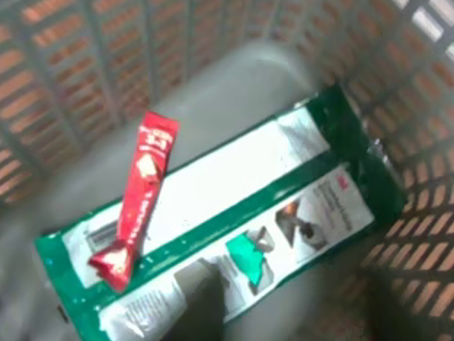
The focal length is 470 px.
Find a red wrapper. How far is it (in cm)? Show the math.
Pixel: (115, 260)
Edge pixels: (106, 280), (160, 117)
Size in pixels = √((160 - 106)² + (280 - 117)²) = 172 px
Actual size ≈ 14.2 cm
Distance = focal length · actual size / size in pixels = 470 · 14.2 / 172 = 38.8 cm
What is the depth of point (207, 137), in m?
0.438
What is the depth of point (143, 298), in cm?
37.5
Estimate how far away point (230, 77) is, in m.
0.463
